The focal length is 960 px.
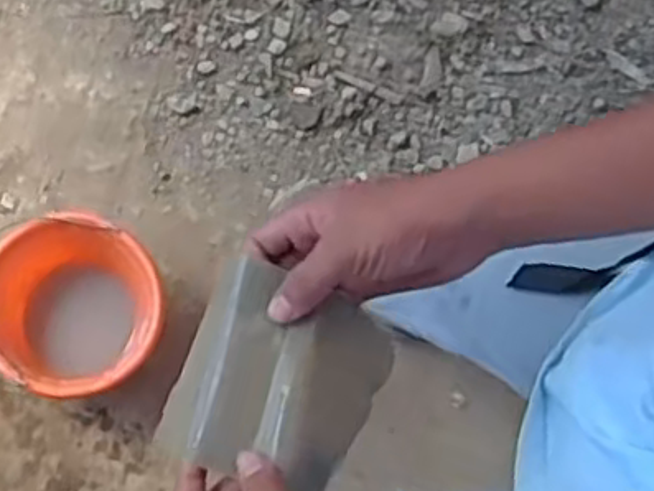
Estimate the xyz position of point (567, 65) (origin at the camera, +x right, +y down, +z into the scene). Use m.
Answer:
(0.397, -0.302, 1.615)

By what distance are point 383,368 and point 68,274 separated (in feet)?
3.180

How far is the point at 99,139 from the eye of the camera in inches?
57.18

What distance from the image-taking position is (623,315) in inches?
23.48

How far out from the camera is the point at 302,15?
1548mm

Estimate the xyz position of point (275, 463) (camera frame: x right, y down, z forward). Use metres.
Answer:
(-0.028, 0.113, 0.518)

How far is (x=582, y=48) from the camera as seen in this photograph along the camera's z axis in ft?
5.334

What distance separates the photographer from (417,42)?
5.158 ft

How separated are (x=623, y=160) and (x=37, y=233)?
943 mm

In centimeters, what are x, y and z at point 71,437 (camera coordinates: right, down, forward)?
(-36.4, 27.1, 137.2)

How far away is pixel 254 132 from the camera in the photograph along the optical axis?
150.8 centimetres

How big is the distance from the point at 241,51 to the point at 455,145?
1.223 ft

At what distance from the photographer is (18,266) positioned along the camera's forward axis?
1.249 metres

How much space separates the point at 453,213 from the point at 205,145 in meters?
1.036

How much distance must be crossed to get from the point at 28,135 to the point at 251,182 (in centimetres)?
35.1

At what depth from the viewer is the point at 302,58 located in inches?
60.34

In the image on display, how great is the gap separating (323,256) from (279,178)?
1004mm

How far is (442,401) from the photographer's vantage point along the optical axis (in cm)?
146.3
